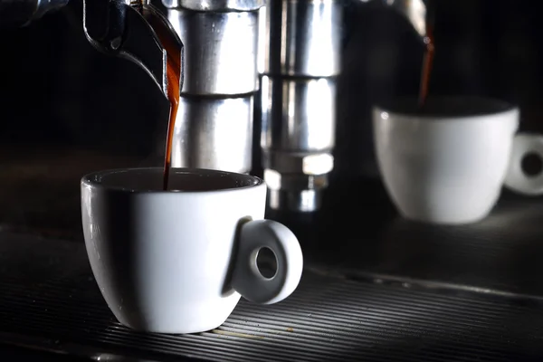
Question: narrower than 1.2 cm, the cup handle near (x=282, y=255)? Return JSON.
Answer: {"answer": false}

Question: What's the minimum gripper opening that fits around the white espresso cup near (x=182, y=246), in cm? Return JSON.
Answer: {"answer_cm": 5.6}

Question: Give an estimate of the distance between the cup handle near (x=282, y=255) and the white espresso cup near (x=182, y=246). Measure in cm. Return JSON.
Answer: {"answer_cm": 3.4}

